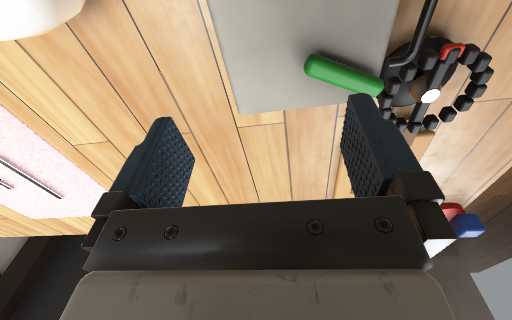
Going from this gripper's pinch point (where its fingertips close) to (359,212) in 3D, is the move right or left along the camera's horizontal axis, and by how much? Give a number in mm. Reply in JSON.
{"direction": "right", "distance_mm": 27}

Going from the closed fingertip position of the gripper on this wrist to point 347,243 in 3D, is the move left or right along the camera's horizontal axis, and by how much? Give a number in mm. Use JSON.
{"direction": "right", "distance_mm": 22}

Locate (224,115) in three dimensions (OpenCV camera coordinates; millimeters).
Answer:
(-56, -79, 391)

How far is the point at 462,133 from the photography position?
1.318 ft

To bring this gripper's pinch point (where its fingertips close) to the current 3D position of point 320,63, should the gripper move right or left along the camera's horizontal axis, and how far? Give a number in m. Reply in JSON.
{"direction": "right", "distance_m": 0.061}

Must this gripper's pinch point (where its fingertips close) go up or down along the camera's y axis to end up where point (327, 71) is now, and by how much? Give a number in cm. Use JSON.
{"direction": "up", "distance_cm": 7.1}

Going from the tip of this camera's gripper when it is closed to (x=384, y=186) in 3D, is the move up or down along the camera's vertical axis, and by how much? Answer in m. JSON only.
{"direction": "down", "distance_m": 0.026}

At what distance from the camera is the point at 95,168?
1.724ft

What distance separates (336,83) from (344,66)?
0.057 ft

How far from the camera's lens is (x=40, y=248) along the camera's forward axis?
5.597ft

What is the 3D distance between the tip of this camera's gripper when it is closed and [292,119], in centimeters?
27.5

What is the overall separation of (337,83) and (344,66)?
0.017 meters

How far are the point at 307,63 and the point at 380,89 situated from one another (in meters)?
0.084

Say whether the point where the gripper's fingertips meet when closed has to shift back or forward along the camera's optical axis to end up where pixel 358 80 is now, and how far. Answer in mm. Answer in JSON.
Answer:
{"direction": "forward", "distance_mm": 94}

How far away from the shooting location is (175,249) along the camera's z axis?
64 mm

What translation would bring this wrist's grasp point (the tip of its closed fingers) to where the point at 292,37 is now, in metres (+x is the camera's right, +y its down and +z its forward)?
(0.033, -0.103, 0.084)

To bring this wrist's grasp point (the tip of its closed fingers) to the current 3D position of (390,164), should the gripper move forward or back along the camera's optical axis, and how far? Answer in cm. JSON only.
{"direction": "back", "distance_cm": 5.3}

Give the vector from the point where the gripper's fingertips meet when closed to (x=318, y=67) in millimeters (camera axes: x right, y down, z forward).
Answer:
(59, -74, 85)

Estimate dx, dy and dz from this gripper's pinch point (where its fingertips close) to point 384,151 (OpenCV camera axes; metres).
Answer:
(0.046, 0.014, -0.049)

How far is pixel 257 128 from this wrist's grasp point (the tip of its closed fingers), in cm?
28.4
